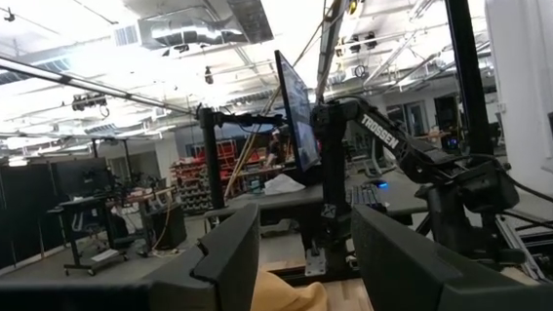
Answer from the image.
### Tell me the distance between the camera and pixel <132, 225>.
1. 4.21 metres 2. 2.09 metres
1

### Going by depth from the camera, is pixel <416, 78> the nearer one relative to pixel <164, 240>?
1. Yes 2. No
2

### Let me know the depth of pixel <145, 135>.
1. 5.31 metres 2. 1.13 metres 3. 0.52 metres 4. 2.45 metres
1

